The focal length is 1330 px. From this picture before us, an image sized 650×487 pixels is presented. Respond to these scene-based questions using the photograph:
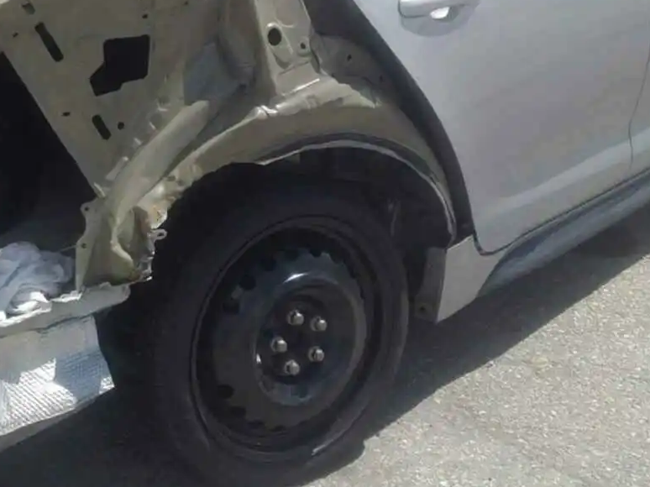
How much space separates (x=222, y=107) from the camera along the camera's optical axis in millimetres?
2761

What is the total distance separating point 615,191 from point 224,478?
5.26 ft

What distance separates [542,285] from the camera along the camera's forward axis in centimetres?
434

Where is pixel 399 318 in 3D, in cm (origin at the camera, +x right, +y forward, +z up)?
(18, 337, -18)

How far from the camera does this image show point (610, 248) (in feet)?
15.1

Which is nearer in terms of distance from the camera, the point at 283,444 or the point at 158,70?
the point at 158,70

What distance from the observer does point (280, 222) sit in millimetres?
2986

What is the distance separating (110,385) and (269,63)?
75 cm

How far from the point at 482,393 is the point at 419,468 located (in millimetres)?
415

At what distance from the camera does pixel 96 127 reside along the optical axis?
2607mm

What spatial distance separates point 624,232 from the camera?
4.72m

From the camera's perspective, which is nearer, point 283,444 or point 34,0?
point 34,0

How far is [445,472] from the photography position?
337cm

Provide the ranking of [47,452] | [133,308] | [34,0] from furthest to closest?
1. [47,452]
2. [133,308]
3. [34,0]

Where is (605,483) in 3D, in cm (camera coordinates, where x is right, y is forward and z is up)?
(67, 335, -57)

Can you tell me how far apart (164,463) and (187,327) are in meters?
0.61

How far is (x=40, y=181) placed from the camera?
3.18 m

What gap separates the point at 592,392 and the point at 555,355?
209mm

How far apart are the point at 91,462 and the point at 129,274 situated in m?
0.90

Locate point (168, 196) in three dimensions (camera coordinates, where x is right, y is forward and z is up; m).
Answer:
(-0.31, 2.65, 0.09)

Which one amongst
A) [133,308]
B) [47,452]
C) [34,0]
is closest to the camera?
[34,0]

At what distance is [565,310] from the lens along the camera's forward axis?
417 cm

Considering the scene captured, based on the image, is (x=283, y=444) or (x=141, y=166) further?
(x=283, y=444)
